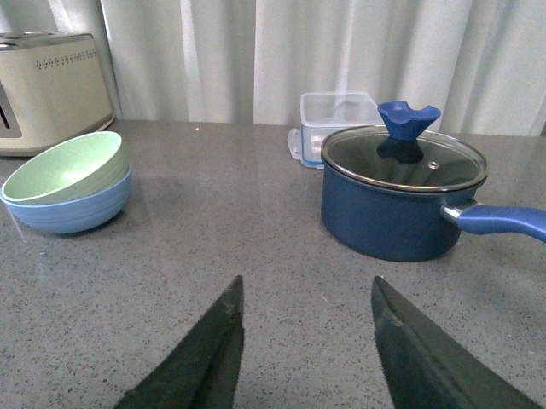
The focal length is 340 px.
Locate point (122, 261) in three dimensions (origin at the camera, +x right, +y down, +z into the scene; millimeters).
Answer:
(-152, 53, 340)

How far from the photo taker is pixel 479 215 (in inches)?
10.68

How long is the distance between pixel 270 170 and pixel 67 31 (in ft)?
1.74

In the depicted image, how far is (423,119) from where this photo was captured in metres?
0.31

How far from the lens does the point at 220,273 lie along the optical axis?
0.32m

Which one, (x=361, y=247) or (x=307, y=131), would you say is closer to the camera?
(x=361, y=247)

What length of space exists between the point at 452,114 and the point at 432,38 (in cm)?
16.8

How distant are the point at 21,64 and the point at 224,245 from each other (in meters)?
0.43

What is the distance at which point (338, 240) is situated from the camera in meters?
0.37

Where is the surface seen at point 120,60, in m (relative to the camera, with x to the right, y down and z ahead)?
(-0.315, -0.305, 0.695)

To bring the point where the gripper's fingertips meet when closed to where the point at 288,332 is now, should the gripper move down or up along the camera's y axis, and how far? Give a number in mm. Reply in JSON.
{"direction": "down", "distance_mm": 74}

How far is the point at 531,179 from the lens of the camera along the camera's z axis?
0.51 m

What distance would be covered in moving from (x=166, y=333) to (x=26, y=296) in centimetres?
14.3

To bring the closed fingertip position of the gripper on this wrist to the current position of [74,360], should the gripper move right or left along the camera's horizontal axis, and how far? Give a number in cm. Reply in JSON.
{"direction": "left", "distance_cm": 15.2}

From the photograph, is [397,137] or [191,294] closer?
[191,294]

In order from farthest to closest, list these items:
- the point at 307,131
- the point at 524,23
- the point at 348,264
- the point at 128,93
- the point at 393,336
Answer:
the point at 128,93
the point at 524,23
the point at 307,131
the point at 348,264
the point at 393,336

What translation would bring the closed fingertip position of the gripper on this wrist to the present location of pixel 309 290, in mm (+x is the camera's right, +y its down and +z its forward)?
(24, 51, 204)

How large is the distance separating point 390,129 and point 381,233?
4.12 inches

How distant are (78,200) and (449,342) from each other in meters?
0.35

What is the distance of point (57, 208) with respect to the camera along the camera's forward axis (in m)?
0.33

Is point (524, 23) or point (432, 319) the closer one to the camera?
point (432, 319)

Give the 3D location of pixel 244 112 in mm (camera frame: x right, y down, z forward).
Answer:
(-64, -212, 750)

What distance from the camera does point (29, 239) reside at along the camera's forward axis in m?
0.37

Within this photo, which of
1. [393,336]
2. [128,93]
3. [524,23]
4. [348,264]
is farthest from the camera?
[128,93]

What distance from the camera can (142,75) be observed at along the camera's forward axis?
2.318 ft

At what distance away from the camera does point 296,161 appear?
56.0 cm

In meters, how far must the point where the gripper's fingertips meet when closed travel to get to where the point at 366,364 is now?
0.18
